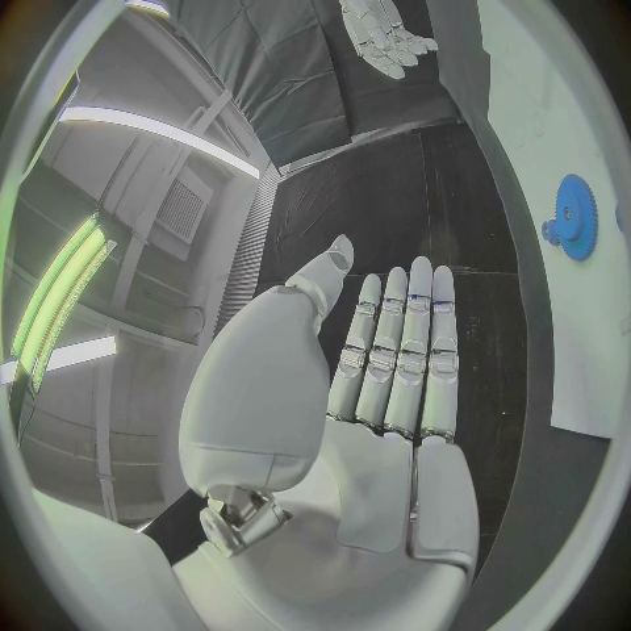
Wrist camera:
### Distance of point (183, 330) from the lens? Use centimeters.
136cm

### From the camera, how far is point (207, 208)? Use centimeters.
155cm

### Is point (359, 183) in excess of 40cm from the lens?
Yes

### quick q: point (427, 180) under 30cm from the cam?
No

